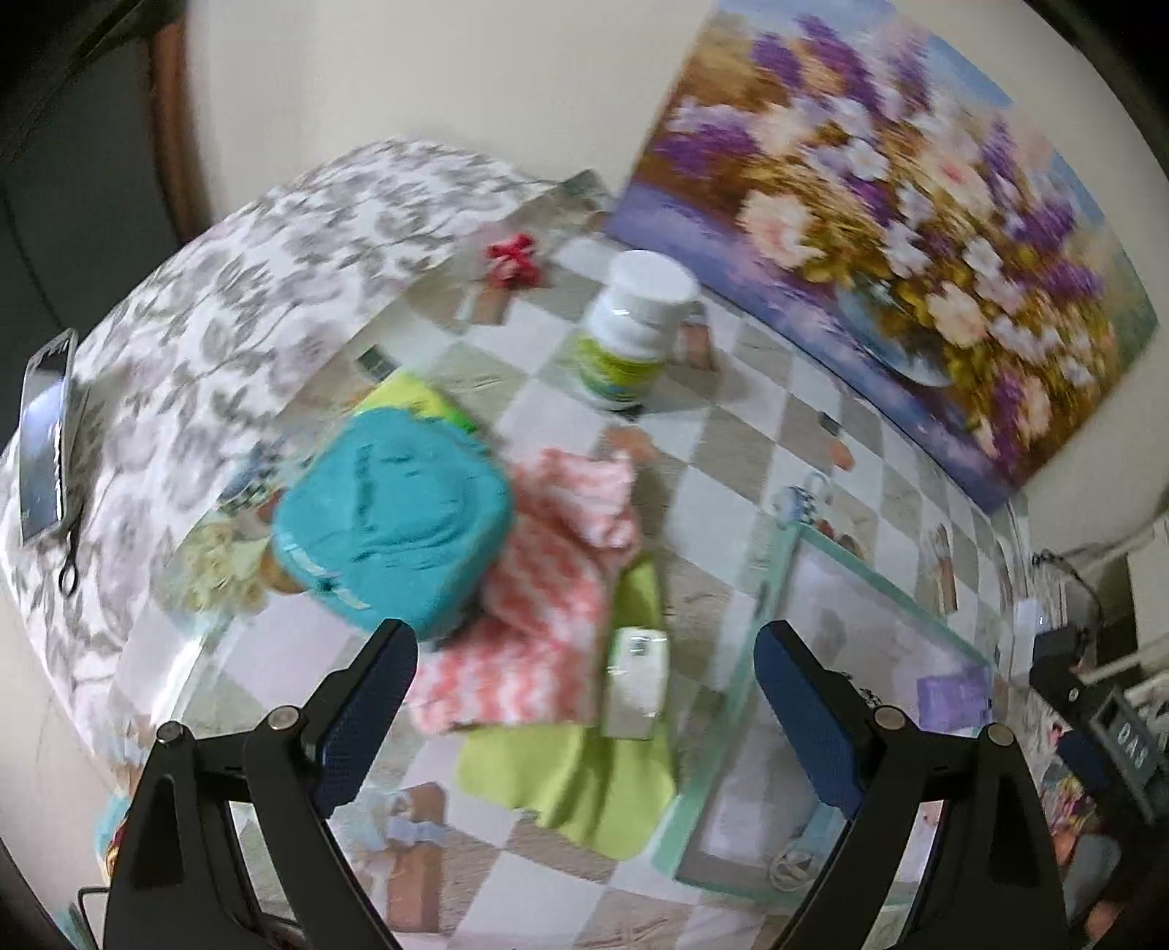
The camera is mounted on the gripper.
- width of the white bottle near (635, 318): 6 cm
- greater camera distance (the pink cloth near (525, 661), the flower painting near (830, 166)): the flower painting
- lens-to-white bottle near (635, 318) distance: 23 cm
